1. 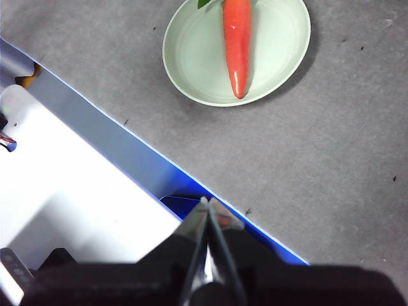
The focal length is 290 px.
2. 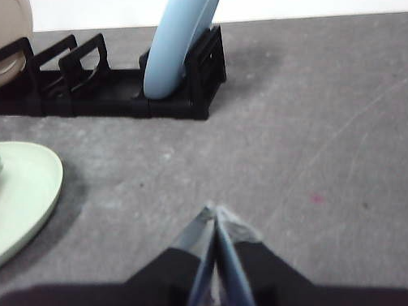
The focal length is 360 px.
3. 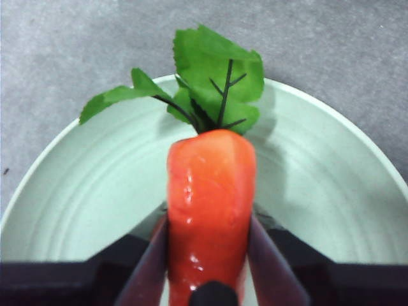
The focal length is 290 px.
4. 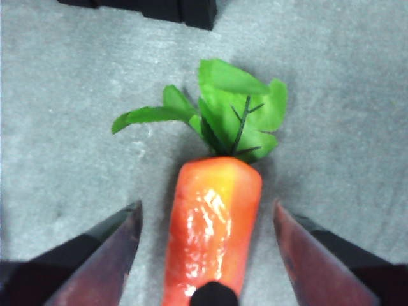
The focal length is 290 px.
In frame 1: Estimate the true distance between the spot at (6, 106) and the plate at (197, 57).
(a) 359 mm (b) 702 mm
a
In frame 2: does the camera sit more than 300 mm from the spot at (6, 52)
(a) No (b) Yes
b
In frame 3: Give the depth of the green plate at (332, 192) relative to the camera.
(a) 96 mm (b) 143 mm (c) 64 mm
b
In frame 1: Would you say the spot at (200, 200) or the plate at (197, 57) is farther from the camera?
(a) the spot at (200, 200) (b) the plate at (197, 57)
b
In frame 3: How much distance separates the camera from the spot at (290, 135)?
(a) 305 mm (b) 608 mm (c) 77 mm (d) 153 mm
d
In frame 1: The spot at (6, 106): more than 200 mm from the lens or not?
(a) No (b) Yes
b
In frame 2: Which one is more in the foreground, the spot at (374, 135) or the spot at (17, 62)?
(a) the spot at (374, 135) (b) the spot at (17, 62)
a
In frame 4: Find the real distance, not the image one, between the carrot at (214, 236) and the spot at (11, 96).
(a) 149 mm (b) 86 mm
a
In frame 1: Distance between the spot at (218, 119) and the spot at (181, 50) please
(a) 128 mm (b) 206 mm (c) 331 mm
a
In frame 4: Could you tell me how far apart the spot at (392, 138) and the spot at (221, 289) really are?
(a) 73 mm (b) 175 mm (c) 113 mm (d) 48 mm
c
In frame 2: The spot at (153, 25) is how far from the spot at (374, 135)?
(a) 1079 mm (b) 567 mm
b
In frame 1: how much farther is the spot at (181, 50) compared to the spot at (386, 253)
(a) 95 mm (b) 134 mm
b
